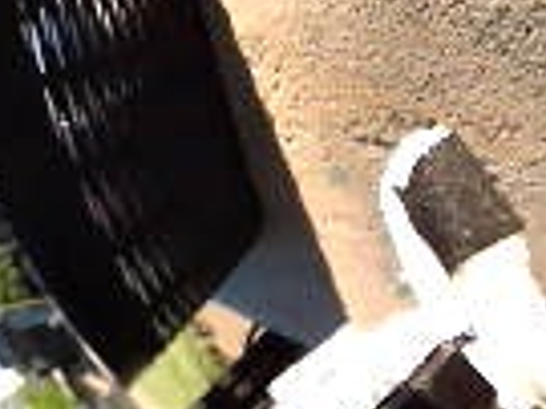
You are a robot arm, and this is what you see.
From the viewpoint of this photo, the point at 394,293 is 8 in away.
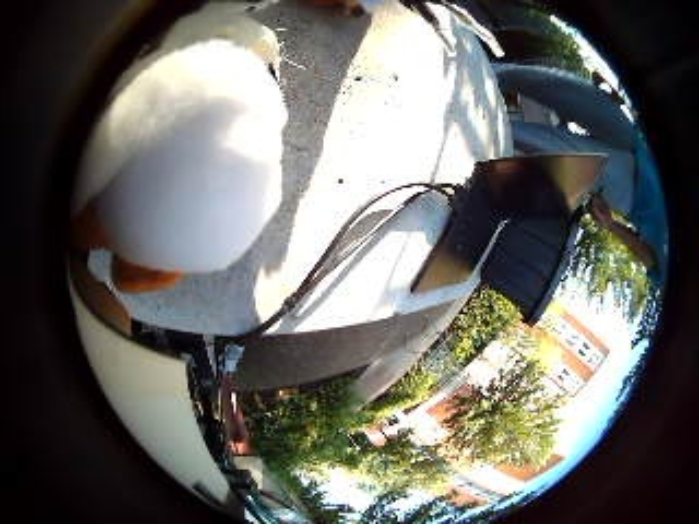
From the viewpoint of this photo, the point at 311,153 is 4 in away.
